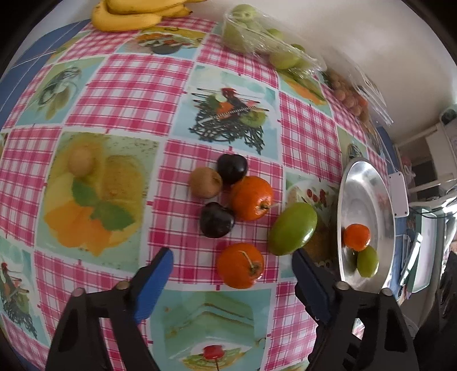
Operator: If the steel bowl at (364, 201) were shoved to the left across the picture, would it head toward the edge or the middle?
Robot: the middle
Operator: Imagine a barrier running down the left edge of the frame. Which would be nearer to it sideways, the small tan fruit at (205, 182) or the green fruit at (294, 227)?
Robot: the small tan fruit
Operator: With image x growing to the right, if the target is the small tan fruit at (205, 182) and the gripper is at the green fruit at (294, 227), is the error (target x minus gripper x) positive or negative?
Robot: negative
